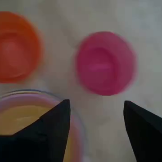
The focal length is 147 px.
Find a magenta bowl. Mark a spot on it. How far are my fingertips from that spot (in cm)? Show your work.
Where the fingertips would meet: pixel (96, 106), depth ~ 10.9 cm
Magenta bowl: pixel (105, 63), depth ~ 31.0 cm
Ahead = object depth - fingertip depth = 31.0 - 10.9 = 20.1 cm
Right of the fingertips ~ 3.8 cm
Down from the fingertips ~ -5.7 cm
Straight-line distance = sqrt(ahead**2 + right**2 + down**2) = sqrt(20.1**2 + 3.8**2 + (-5.7)**2) = 21.2 cm
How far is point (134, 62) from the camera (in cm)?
32.7
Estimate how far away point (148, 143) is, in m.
0.07
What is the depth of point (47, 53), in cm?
28.9
